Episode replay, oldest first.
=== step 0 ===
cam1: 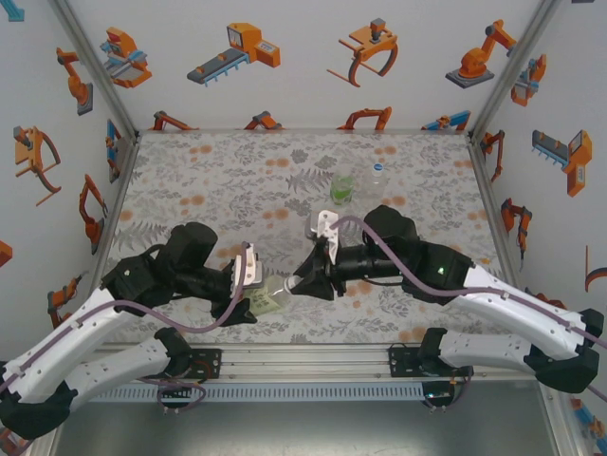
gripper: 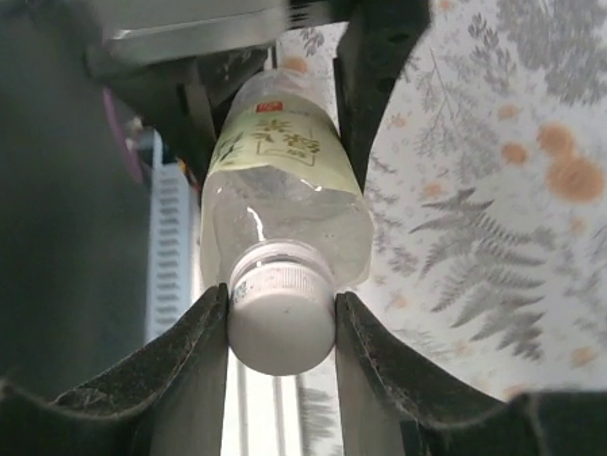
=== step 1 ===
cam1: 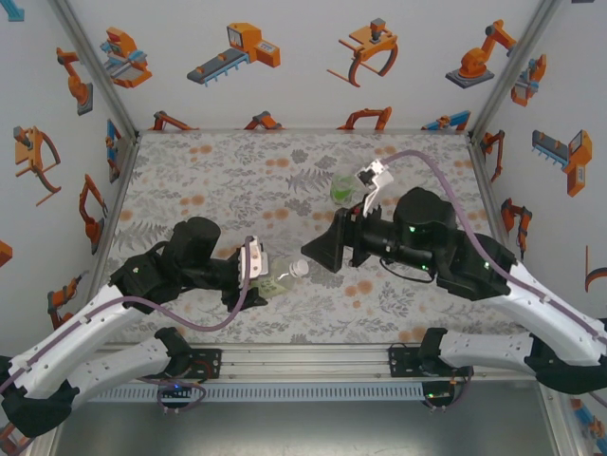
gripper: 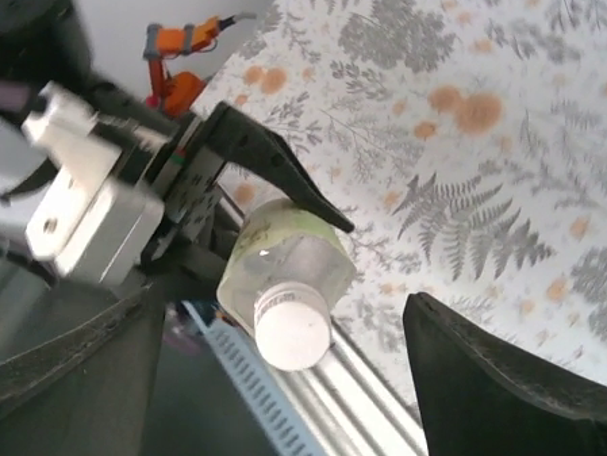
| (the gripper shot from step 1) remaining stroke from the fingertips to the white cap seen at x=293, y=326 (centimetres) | 2.2 |
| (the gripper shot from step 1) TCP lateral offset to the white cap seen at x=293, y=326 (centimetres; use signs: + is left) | -0.3 |
